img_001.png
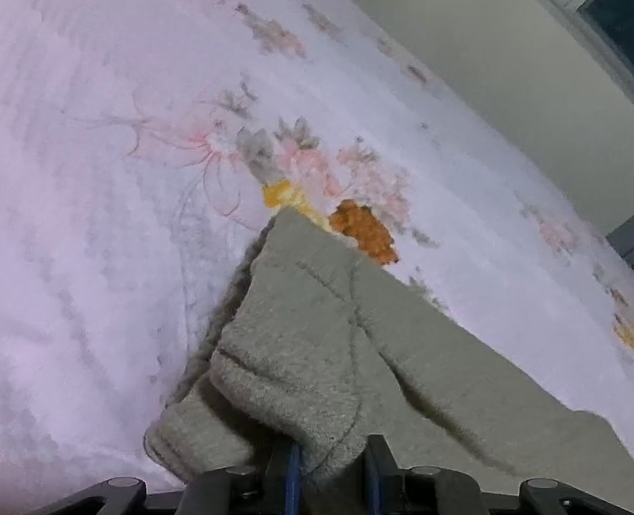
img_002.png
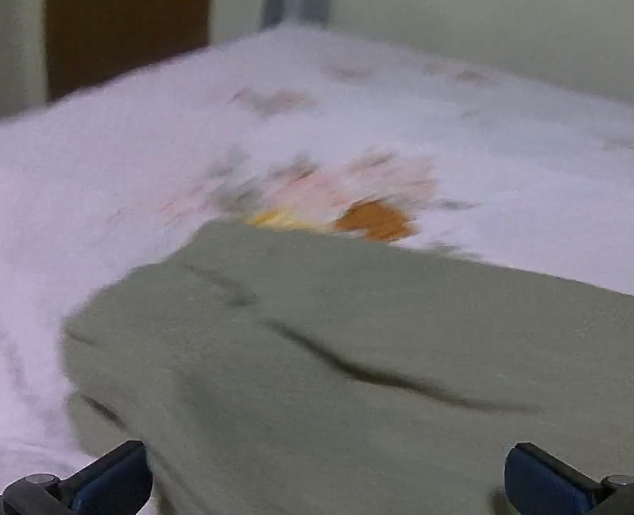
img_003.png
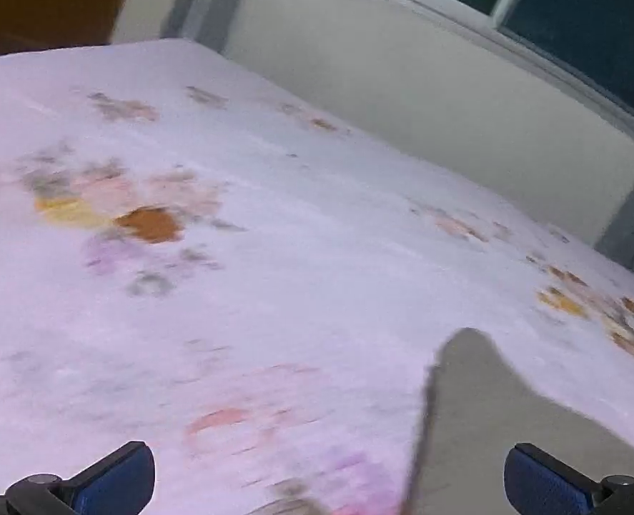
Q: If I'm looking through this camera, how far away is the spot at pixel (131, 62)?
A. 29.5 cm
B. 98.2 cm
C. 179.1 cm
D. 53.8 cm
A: B. 98.2 cm
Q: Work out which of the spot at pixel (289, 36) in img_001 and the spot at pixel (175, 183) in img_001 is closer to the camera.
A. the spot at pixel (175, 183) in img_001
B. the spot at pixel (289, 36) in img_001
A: A. the spot at pixel (175, 183) in img_001
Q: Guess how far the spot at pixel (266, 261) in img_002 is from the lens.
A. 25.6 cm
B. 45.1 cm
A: A. 25.6 cm
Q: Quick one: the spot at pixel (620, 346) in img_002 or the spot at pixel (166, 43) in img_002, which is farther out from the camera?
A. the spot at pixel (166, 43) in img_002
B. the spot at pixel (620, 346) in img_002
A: A. the spot at pixel (166, 43) in img_002
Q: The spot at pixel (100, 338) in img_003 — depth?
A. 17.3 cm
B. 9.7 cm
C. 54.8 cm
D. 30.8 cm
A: D. 30.8 cm
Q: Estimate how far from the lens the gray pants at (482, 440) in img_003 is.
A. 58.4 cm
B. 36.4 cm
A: B. 36.4 cm
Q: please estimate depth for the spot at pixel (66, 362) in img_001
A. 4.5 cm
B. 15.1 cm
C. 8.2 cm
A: B. 15.1 cm
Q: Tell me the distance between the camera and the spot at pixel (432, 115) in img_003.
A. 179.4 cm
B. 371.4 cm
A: A. 179.4 cm
